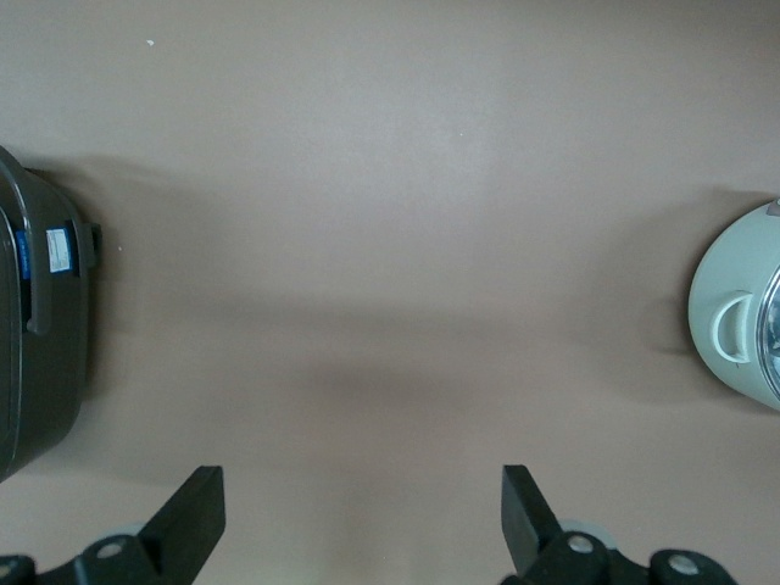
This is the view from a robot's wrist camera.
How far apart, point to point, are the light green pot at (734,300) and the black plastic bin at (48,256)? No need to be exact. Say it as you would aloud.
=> Sixty-eight centimetres.
